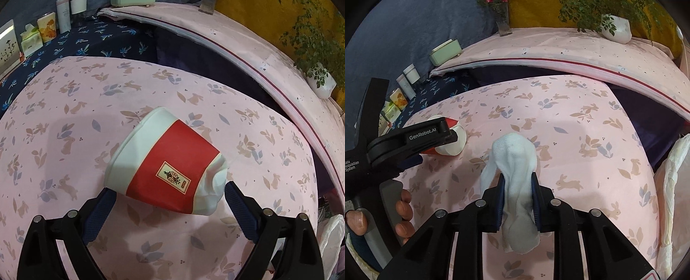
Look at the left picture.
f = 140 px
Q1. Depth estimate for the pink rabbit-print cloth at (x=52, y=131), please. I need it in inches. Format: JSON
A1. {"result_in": 5.4}

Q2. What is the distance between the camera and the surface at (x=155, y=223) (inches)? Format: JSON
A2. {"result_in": 4.4}

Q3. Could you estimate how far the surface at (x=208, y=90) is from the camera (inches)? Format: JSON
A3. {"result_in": 8.3}

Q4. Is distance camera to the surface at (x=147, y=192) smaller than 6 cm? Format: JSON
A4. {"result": false}

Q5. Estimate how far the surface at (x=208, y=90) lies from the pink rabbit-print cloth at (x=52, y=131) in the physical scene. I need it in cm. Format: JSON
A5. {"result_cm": 23.2}

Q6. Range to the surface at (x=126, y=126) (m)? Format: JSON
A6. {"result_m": 0.153}

